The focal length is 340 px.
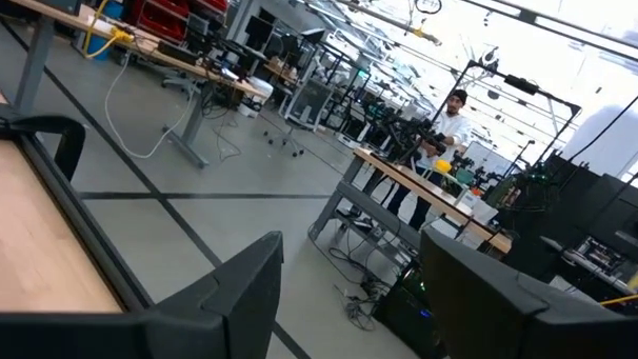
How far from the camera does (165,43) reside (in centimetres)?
237.4

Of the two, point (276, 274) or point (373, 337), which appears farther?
point (373, 337)

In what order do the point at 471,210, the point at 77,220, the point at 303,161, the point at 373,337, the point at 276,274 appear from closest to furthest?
the point at 276,274
the point at 77,220
the point at 373,337
the point at 471,210
the point at 303,161

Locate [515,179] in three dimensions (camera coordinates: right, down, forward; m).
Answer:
(1.347, 0.000, 2.317)

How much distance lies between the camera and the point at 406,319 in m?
2.148

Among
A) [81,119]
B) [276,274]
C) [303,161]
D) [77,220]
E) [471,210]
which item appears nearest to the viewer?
[276,274]

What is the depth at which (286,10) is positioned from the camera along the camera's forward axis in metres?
5.175

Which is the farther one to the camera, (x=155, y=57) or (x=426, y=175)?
(x=426, y=175)

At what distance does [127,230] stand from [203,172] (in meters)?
1.159

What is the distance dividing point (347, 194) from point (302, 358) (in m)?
1.339

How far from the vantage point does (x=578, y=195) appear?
7.060 ft

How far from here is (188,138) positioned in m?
3.144

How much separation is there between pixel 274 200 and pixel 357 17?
346.4 cm

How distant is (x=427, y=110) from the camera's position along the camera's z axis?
4665mm

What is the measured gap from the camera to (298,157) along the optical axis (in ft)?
16.351

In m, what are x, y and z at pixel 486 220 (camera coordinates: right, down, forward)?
(1.115, 0.273, 2.240)

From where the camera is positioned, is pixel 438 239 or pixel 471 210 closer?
pixel 438 239

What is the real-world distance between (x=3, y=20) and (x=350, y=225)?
14.515 feet

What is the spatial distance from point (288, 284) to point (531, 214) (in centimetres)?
169.1

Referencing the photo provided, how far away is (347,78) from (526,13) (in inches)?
108.60

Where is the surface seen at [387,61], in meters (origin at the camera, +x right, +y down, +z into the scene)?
(1.002, -1.714, 4.947)

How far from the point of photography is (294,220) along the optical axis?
299.1 cm

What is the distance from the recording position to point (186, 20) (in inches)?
174.76
